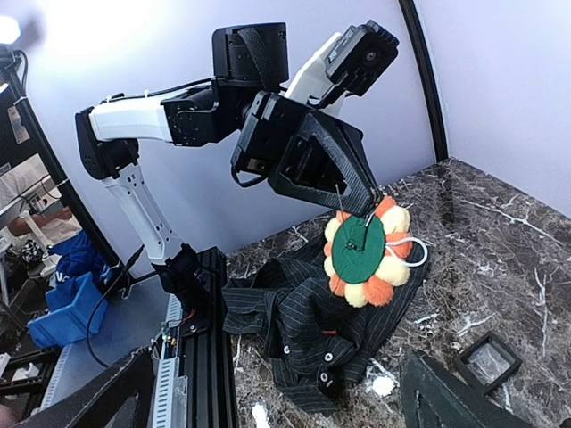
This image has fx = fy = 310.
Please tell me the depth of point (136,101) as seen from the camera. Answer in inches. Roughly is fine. 14 inches
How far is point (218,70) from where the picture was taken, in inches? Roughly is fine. 11 inches
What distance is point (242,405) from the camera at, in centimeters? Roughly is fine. 40 centimeters
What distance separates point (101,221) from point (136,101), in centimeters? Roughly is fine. 52 centimeters
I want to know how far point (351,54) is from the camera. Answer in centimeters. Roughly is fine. 18 centimeters
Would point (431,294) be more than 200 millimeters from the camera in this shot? yes
